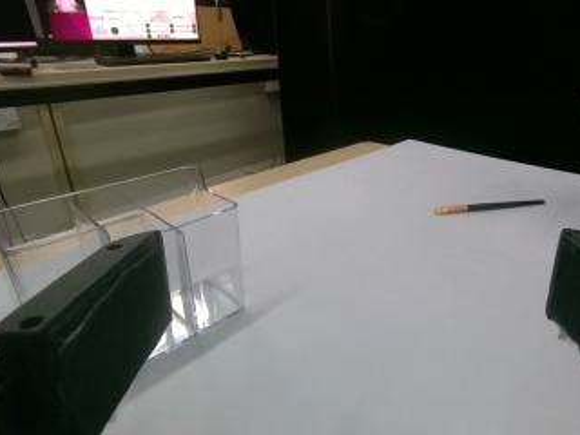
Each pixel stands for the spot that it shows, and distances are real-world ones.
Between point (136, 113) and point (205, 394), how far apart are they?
4.819 ft

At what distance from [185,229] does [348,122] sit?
1.56 meters

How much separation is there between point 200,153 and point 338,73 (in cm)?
68.9

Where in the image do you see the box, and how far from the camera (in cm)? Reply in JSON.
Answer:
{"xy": [209, 260], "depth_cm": 26.7}

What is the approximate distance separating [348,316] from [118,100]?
1.42 m

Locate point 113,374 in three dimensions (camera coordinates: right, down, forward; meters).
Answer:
(-0.031, 0.027, 0.071)

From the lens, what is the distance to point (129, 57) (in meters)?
1.71

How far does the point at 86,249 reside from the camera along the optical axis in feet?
0.69

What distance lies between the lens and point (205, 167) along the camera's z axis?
1815 mm

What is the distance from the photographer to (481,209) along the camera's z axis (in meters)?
0.45

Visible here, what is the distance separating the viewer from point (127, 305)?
0.246 feet

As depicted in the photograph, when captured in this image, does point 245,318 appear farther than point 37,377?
Yes

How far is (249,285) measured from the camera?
33.6 cm

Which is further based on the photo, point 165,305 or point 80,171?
point 80,171

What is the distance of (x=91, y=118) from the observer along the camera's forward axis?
1410mm

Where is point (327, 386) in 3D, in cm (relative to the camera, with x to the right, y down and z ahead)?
(2.3, 10.3, 23.7)

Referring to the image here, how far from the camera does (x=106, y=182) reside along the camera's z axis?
1.51 m

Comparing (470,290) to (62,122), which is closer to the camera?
(470,290)
